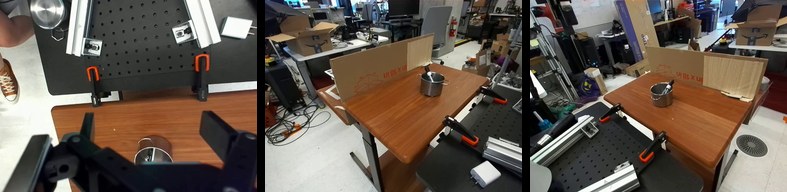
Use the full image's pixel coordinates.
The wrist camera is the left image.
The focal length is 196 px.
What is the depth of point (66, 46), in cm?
50.6
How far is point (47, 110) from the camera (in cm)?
168.5
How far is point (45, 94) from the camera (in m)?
1.648
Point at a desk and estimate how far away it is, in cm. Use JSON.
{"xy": [114, 119], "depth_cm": 55.4}
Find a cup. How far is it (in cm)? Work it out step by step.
Position in the image: (162, 143)
Edges: (137, 150), (171, 147)
Span in the image = √((171 - 137)² + (150 - 147)²) = 34 px
True span ≈ 9.1 cm
Distance = focal length · true span / span in the image = 196 · 9.1 / 34 = 52.5 cm
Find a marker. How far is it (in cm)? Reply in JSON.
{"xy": [151, 155], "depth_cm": 47.2}
